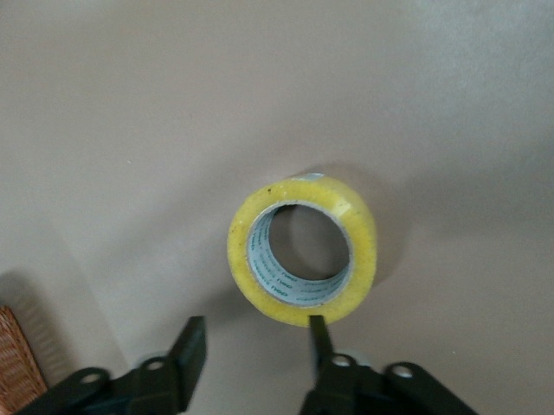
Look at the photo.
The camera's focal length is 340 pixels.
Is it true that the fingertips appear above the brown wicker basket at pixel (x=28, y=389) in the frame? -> Yes.
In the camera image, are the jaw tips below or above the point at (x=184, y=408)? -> In the camera image, the jaw tips are above the point at (x=184, y=408).
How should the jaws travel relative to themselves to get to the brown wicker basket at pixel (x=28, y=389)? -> It's 0.271 meters to the left, 0.169 meters down and 0.197 meters forward.
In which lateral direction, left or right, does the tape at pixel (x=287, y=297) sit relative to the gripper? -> From what I can see, right.
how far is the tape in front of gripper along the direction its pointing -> About 0.077 meters, forward only.
